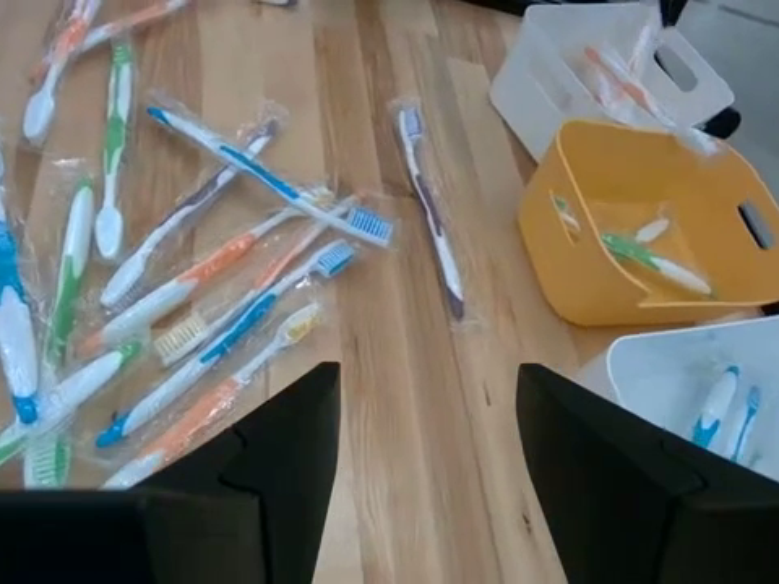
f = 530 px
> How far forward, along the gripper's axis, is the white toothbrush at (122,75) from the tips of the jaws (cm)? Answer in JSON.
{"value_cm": 28.9}
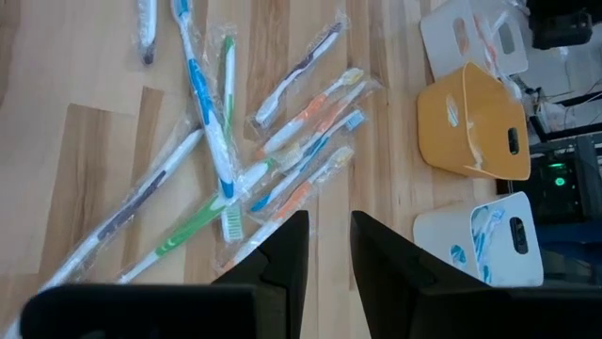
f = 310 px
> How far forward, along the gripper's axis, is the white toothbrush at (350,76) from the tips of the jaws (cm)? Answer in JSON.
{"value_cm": 28.2}
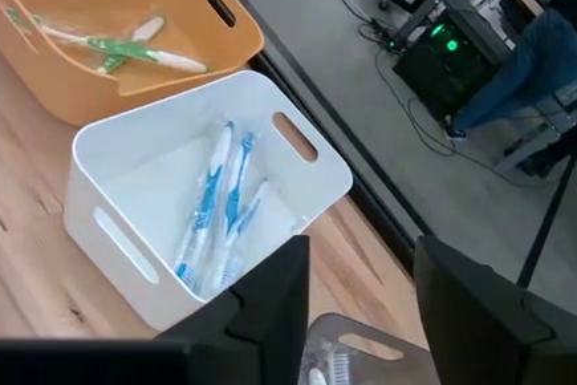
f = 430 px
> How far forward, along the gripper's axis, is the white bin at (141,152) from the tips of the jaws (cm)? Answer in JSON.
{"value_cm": 22.3}
